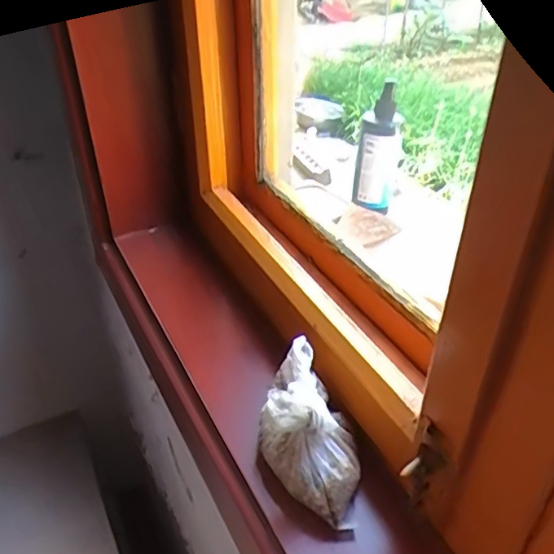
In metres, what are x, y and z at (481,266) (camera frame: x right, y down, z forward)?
(0.094, -0.005, 0.260)

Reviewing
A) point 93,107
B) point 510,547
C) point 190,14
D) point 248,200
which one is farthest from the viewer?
point 248,200

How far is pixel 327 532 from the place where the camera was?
38.5 cm

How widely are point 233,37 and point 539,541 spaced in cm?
50.9

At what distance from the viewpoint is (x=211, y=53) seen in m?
0.548

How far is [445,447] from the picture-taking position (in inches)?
12.86

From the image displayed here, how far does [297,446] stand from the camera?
0.388m

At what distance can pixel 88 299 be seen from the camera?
0.994 metres

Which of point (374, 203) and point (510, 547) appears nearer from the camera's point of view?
point (510, 547)

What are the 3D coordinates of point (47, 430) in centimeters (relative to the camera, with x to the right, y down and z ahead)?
(-43.1, 28.8, 105.4)

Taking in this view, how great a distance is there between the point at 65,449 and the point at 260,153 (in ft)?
2.545

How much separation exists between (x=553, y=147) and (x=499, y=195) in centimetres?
3.4

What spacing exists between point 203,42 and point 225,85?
0.180ft

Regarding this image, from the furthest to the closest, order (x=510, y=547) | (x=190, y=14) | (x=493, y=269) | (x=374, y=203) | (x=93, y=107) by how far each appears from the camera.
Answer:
(x=374, y=203) > (x=93, y=107) > (x=190, y=14) > (x=510, y=547) > (x=493, y=269)

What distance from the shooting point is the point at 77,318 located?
3.326 ft

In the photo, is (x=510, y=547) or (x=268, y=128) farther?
(x=268, y=128)

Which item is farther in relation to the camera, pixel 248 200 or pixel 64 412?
pixel 64 412

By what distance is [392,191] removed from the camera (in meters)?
0.748

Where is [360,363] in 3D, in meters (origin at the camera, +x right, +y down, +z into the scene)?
(0.062, 0.065, 0.419)

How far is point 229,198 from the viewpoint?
626 millimetres

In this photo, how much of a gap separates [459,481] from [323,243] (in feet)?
0.902

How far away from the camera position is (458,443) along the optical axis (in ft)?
1.056

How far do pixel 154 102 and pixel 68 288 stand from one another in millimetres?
416
